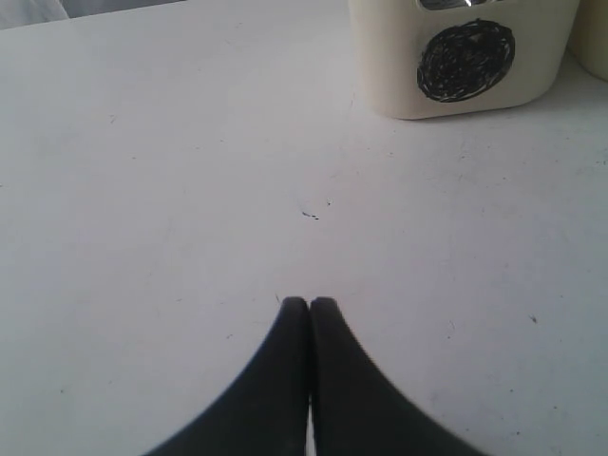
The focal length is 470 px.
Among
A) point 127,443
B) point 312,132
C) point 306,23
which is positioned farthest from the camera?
point 306,23

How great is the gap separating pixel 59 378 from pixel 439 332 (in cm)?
20.6

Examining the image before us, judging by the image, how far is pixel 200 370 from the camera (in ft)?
0.814

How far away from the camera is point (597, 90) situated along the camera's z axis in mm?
367

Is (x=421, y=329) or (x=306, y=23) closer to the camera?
(x=421, y=329)

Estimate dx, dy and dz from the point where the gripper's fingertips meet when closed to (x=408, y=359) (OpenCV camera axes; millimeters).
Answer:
(52, 45, 116)

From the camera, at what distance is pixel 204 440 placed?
0.062 m

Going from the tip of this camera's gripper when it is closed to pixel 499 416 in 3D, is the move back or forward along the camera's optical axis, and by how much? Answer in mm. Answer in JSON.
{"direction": "forward", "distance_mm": 91}

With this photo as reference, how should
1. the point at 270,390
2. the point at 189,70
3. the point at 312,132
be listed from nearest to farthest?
the point at 270,390 → the point at 312,132 → the point at 189,70

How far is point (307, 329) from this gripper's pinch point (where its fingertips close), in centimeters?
2.3

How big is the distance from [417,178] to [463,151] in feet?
0.143

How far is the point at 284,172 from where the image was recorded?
1.173 ft

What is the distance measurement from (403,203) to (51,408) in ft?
0.773

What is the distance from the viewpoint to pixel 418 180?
1.078ft

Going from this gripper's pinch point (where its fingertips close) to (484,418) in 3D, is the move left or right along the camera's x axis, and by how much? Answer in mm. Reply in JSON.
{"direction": "right", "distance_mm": 79}

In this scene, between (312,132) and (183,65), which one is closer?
(312,132)

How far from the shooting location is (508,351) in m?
0.232

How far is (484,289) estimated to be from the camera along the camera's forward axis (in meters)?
0.259

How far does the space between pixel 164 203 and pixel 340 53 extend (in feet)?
0.799

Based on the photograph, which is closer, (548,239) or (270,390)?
(270,390)

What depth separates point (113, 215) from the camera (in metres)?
0.351

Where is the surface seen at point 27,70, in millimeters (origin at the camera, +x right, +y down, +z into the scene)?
(-329, -163, 565)

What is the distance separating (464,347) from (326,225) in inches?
4.50

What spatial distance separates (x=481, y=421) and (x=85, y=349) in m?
0.212

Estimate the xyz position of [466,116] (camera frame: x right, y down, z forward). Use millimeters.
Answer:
(130, -72, 371)

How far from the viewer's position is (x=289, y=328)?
0.098 metres

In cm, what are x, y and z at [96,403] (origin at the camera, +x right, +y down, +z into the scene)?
(-10.6, 10.1, 24.4)
